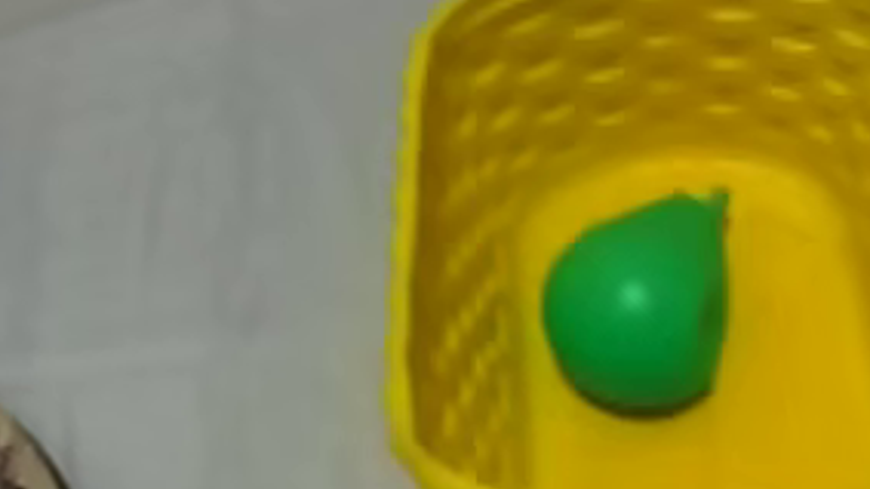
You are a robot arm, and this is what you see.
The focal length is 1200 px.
Find the yellow lattice basket. Give the pixel, then the depth in metres.
Answer:
(478, 106), 0.418 metres
How wide is the green toy pear where the fingers would close on it? (in metres)
Answer:
~0.063 metres.
